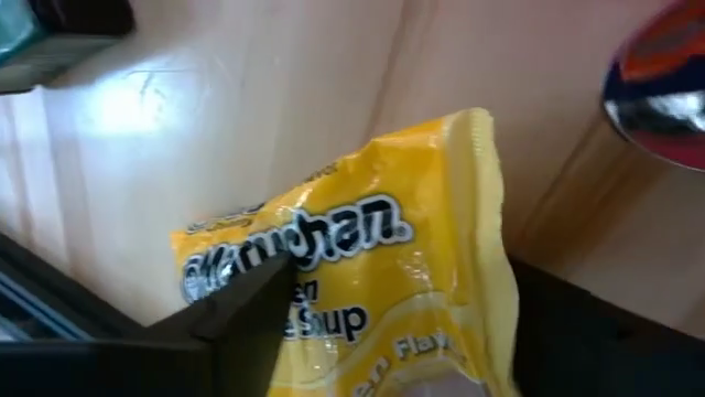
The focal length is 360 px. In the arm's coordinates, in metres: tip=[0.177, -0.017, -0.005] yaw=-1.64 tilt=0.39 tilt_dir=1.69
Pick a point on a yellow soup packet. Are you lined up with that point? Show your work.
Yellow soup packet: pixel (364, 265)
Where the gripper would land: (388, 264)
Error right in the image ≈ 0.000 m
Error up in the image ≈ 0.014 m
Image right, in the arm's axes = (cos(yaw), sin(yaw)) = (cos(-1.64), sin(-1.64)) = (-0.069, -0.998)
Image up, in the arm's axes = (-sin(yaw), cos(yaw)) = (0.998, -0.069)
Move = error right × image right + error up × image up = 0.000 × (-0.069, -0.998) + 0.014 × (0.998, -0.069) = (0.014, -0.001) m
New position = tip + move = (0.177, -0.017) + (0.014, -0.001) = (0.191, -0.018) m
Distance to move = √(0.014² + (-0.001)²) = 0.014 m
Lined up (within 0.02 m)? 0.014 < 0.02, so yes
